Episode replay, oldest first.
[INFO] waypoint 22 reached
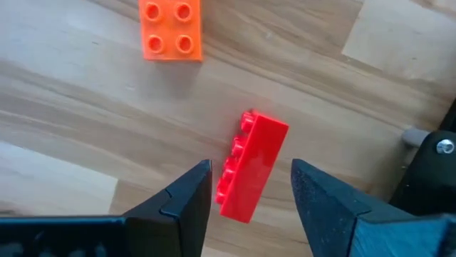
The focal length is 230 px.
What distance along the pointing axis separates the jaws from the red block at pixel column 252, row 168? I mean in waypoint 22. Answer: 2.1 centimetres.
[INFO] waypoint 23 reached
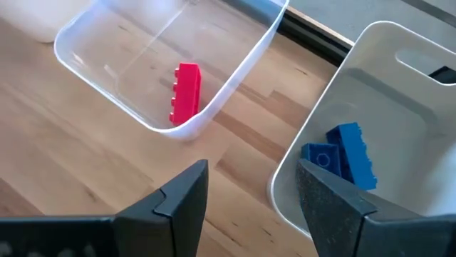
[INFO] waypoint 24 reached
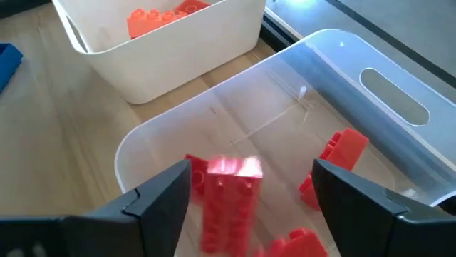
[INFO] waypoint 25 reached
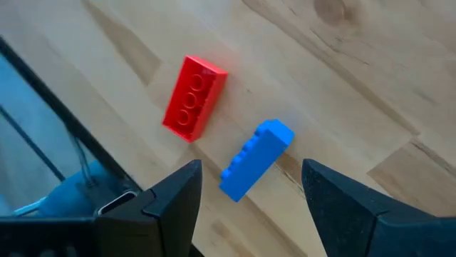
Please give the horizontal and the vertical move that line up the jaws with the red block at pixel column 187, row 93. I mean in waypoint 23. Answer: Left: 5.6 centimetres; up: 0.8 centimetres.
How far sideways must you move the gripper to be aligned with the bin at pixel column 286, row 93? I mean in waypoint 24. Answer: Right: 4.8 centimetres.
